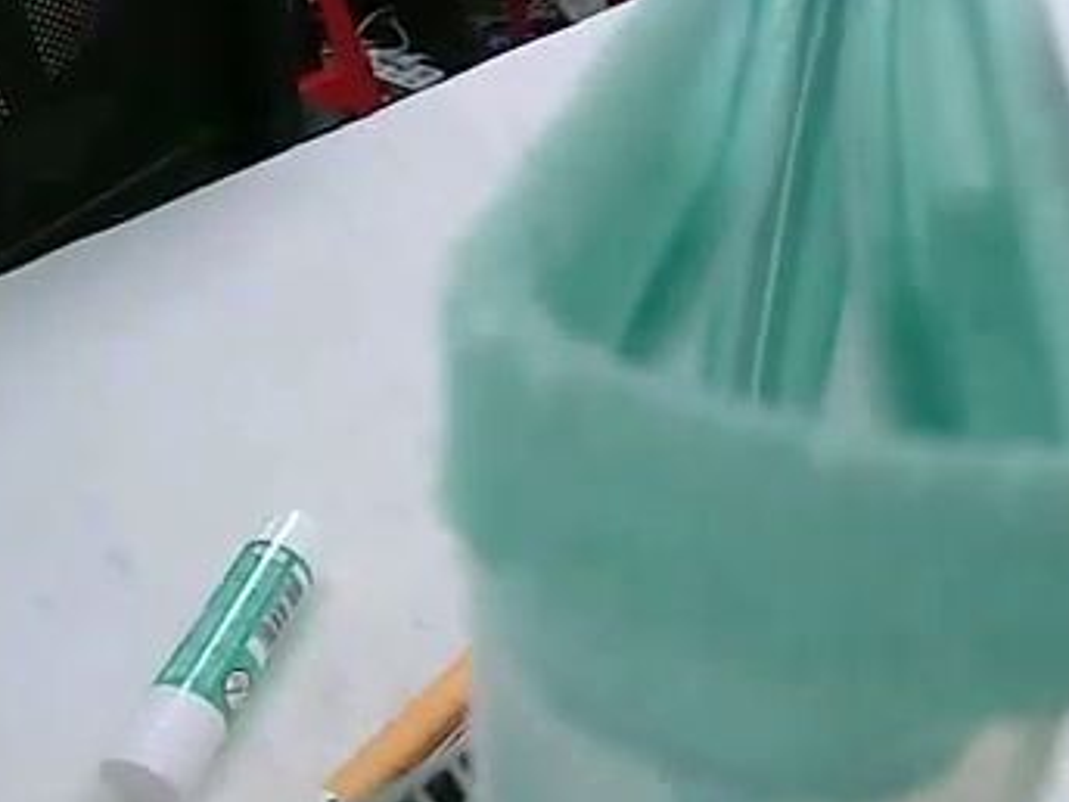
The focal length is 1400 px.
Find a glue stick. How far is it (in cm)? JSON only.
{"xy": [222, 654], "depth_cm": 32.2}
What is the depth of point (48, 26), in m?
0.594
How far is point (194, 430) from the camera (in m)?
0.412
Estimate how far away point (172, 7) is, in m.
0.635
